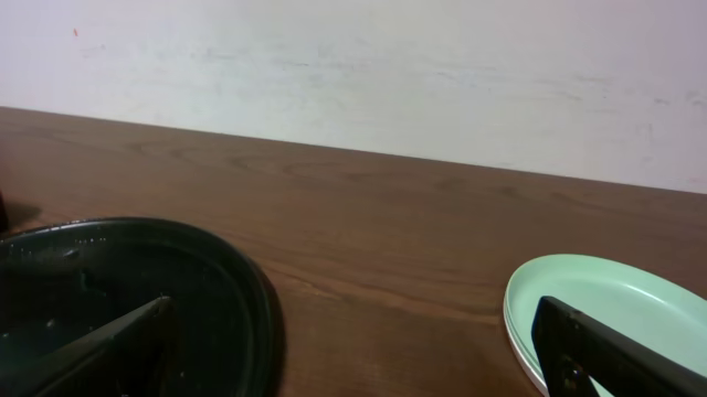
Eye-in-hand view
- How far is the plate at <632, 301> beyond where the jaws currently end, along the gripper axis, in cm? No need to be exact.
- Roughly 18 cm ahead of the tips.
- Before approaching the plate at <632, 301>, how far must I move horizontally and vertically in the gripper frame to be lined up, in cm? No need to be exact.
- Move the gripper 26 cm right and 15 cm down.
